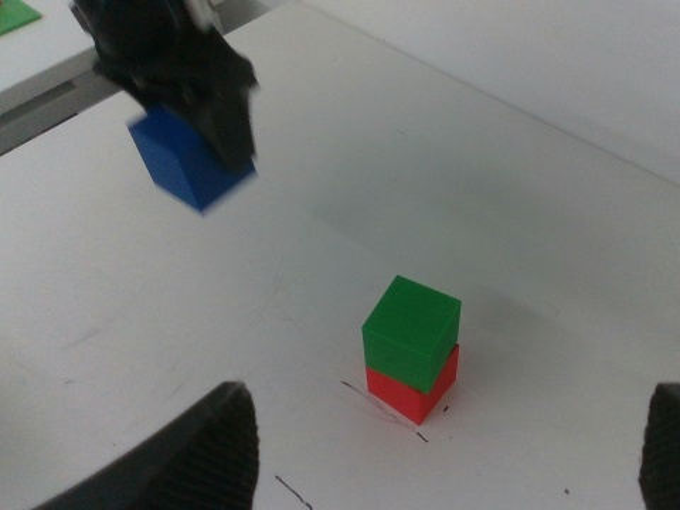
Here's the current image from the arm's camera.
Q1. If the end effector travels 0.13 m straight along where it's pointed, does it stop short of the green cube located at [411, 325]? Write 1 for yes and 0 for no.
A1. 1

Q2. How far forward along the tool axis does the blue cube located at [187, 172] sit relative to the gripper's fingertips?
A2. 272 mm

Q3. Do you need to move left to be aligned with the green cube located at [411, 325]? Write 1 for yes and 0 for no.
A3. 1

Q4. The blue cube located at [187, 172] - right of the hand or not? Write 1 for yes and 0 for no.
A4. 0

